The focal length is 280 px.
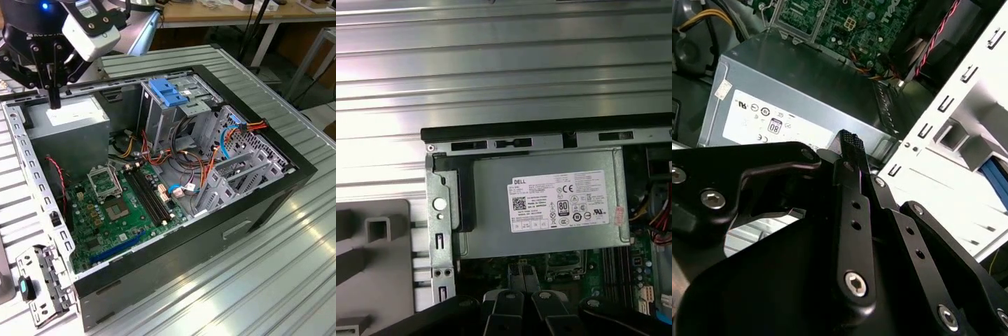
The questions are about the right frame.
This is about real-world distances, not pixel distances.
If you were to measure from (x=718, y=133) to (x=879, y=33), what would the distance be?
0.657ft

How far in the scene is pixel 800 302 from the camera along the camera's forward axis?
0.207ft

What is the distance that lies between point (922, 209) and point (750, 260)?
8.0 cm

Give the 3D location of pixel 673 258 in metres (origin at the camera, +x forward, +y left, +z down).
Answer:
(0.064, 0.040, 0.022)

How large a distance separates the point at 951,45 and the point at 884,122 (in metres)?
0.07

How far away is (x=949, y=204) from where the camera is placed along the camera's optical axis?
45.5 centimetres

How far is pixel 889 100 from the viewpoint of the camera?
0.29 meters

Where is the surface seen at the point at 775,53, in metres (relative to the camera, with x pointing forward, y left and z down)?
(0.234, 0.055, -0.098)

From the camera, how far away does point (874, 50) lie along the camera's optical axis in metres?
0.31

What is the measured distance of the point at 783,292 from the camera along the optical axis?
0.06m

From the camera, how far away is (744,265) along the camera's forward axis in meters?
0.07

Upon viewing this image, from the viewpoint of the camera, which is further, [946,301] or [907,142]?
[907,142]

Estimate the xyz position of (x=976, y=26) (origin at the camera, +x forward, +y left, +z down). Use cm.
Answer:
(16.5, -8.1, -8.3)

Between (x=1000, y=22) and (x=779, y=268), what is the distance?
171 mm

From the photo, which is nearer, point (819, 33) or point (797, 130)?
point (797, 130)

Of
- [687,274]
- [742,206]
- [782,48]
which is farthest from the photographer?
[782,48]

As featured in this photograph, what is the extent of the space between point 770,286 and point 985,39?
6.75 inches

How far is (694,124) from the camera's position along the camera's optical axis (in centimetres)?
26.5

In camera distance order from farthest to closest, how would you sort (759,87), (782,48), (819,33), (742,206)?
(819,33)
(782,48)
(759,87)
(742,206)

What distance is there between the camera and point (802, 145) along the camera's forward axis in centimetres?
11.8

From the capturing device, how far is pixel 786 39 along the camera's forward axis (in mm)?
280

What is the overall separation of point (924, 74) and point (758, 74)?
11.3 centimetres
